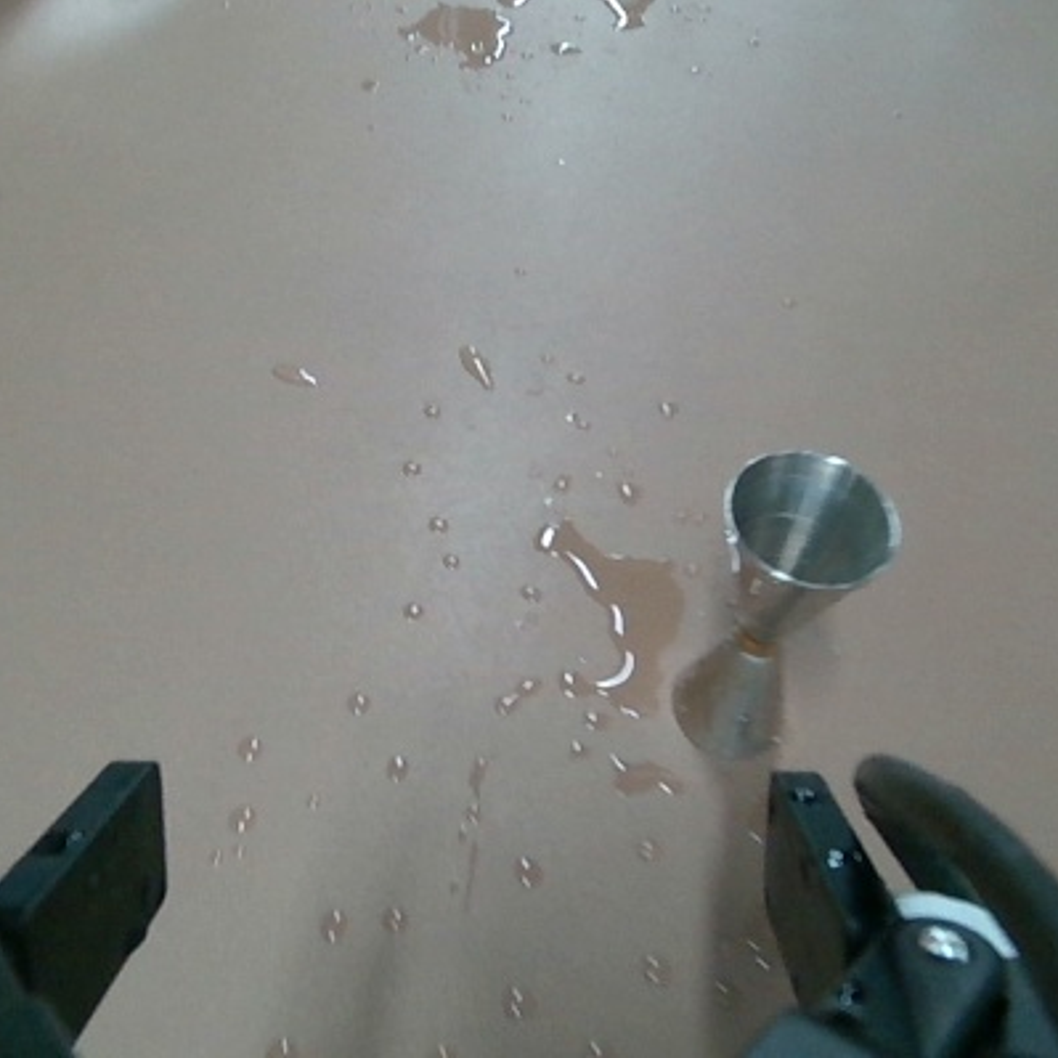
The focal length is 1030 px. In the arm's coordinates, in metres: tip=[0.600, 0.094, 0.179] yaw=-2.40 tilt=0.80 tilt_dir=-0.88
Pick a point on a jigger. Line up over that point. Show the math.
Jigger: pixel (794, 592)
Spot straight below the gripper: (472, 1043)
Gap right in the picture ~ 0.085 m
Gap up in the picture ~ 0.087 m
Picture right, in the arm's axes = (cos(yaw), sin(yaw)) = (cos(-2.40), sin(-2.40)) = (-0.737, -0.675)
Picture up, in the arm's axes = (-sin(yaw), cos(yaw)) = (0.675, -0.737)
Move = gap right * picture right + gap up * picture up = 0.085 * (-0.737, -0.675) + 0.087 * (0.675, -0.737) = (-0.004, -0.121) m
Target = tip + move = (0.600, 0.094) + (-0.004, -0.121) = (0.596, -0.027) m
Length of the move = sqrt((-0.004)**2 + (-0.121)**2) = 0.121 m
Lined up before the move (within 0.02 m)? 0.121 >= 0.02, so no
